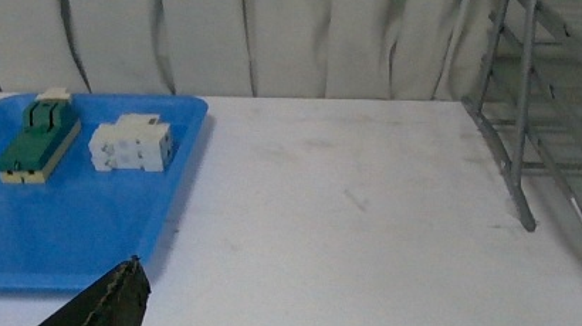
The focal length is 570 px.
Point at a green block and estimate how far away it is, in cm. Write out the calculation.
Pixel: (37, 135)
Edges: (21, 129), (64, 155)
Span in the image = sqrt((64 - 21)^2 + (155 - 129)^2) = 50 px
Physical span ≈ 5.1 cm
Depth = focal length * physical span / span in the image = 570 * 5.1 / 50 = 58.1 cm
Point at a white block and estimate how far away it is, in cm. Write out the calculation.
Pixel: (131, 145)
Edges: (90, 143), (172, 143)
Span in the image = 172 - 90 = 82 px
Physical span ≈ 8.2 cm
Depth = focal length * physical span / span in the image = 570 * 8.2 / 82 = 57.0 cm
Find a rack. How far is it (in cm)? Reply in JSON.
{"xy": [520, 84], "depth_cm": 53.8}
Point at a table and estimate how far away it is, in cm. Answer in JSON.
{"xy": [331, 226], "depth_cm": 53.1}
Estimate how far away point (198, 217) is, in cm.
53.7
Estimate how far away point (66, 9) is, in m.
0.692
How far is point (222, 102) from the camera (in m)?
0.748
